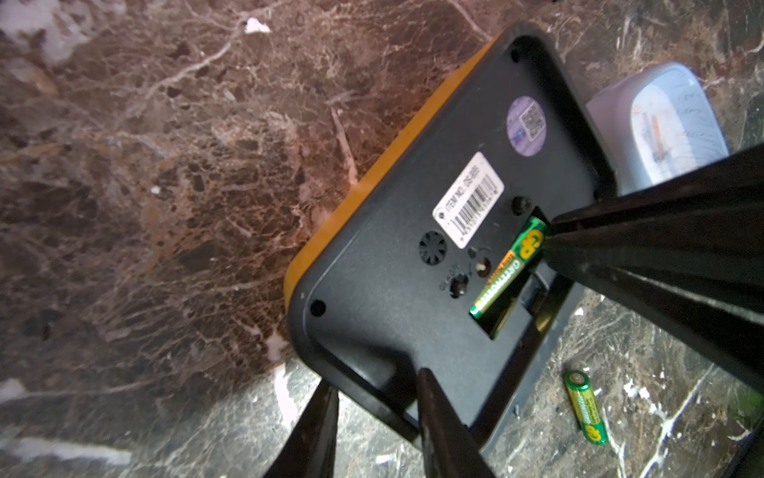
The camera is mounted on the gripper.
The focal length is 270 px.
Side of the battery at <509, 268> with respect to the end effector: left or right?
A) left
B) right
B
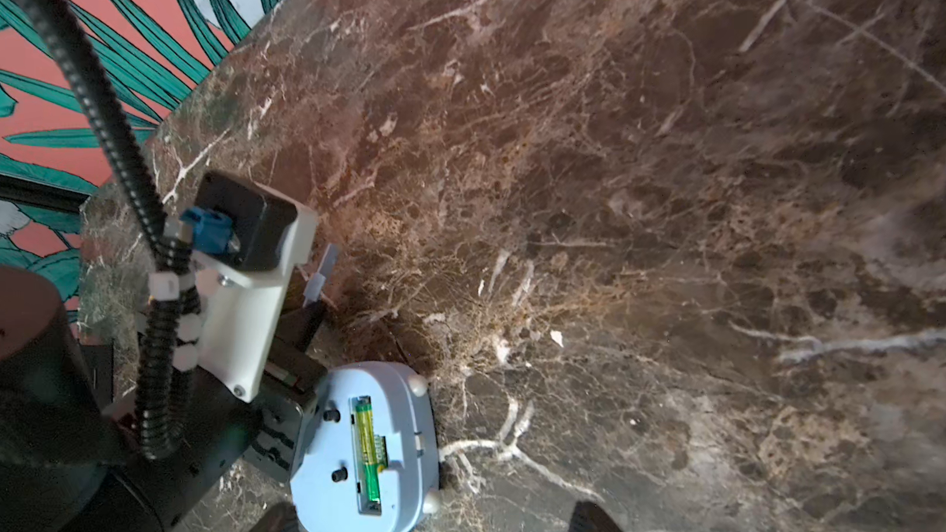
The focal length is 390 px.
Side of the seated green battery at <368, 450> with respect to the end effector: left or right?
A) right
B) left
B
